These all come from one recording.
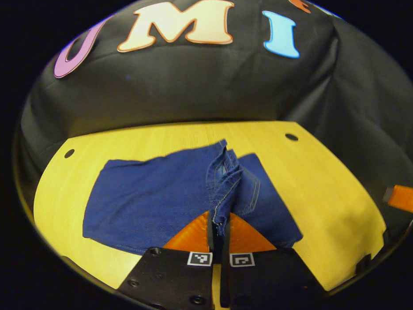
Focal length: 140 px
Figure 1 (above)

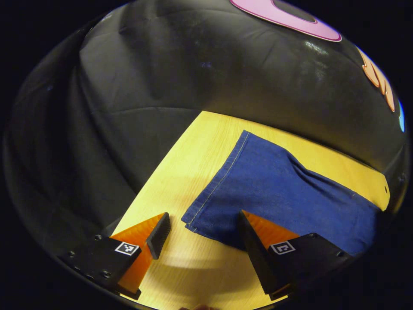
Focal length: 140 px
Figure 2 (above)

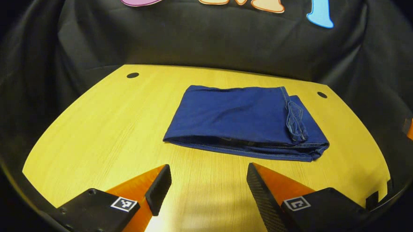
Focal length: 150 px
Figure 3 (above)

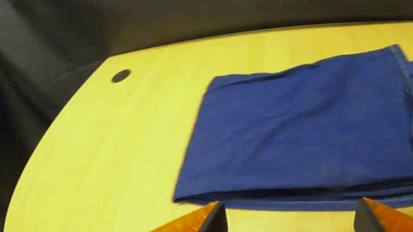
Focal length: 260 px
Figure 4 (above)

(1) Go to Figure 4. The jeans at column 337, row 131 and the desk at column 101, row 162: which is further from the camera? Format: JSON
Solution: {"value": "desk"}
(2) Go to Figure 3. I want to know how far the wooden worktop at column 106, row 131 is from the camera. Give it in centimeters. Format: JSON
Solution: {"value_cm": 30.0}
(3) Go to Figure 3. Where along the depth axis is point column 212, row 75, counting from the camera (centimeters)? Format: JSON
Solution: {"value_cm": 56.5}
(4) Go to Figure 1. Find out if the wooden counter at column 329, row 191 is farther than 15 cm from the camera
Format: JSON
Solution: {"value": true}
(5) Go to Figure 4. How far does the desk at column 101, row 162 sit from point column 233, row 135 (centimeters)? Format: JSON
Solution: {"value_cm": 22.3}
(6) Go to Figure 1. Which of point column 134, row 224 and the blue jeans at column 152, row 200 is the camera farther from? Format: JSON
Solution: {"value": "blue jeans at column 152, row 200"}
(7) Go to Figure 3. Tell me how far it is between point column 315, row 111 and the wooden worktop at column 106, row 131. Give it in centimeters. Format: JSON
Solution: {"value_cm": 61.7}
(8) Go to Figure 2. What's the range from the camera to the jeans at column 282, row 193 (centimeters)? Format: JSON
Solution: {"value_cm": 17.6}
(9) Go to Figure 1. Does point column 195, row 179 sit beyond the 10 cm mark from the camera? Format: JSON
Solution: {"value": true}
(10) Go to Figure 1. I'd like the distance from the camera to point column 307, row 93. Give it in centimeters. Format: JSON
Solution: {"value_cm": 44.3}
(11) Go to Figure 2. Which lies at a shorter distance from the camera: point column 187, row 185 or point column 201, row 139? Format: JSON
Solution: {"value": "point column 187, row 185"}
